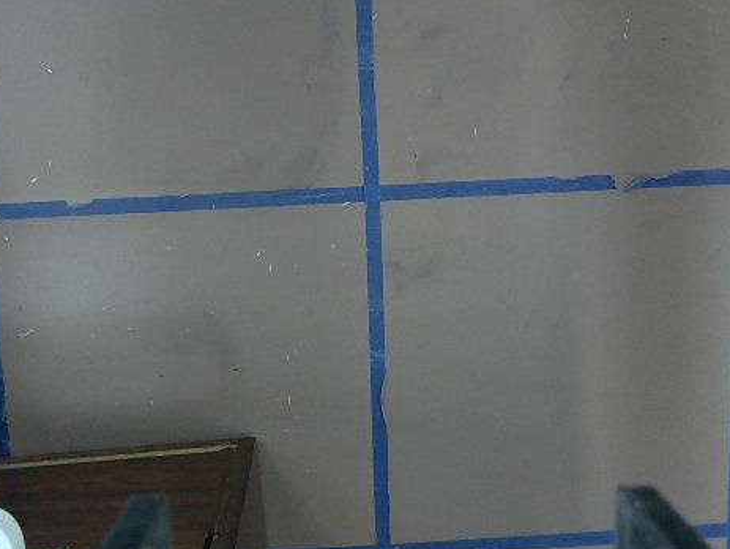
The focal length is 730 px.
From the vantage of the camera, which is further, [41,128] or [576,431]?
[576,431]

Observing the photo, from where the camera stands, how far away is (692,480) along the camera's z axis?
0.509 m

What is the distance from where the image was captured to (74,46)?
0.429 m

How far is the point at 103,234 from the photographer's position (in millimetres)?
450

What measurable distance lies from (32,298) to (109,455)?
0.363ft

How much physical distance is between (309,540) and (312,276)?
0.584ft

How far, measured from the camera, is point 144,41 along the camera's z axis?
0.432 meters

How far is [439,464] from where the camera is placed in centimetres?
49.3

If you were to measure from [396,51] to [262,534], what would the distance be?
32.4cm

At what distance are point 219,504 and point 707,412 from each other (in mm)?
324

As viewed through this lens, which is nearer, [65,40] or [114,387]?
[65,40]

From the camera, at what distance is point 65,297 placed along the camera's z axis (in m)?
0.455

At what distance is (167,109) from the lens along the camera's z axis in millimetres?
440

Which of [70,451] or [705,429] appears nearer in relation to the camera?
[70,451]

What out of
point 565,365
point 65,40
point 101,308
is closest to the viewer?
point 65,40

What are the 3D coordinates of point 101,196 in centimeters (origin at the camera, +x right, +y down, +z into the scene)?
(-16.3, -4.8, 44.6)

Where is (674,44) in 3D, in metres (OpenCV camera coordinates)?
(0.192, -0.143, 0.457)

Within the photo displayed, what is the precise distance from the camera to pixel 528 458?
49.7 centimetres

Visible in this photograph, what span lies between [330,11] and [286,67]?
0.043m

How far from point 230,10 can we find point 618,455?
381 millimetres

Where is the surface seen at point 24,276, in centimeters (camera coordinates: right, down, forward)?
(-21.3, 0.2, 45.0)

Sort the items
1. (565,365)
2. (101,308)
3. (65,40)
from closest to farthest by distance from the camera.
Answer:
1. (65,40)
2. (101,308)
3. (565,365)

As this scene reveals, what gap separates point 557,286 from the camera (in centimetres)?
47.8
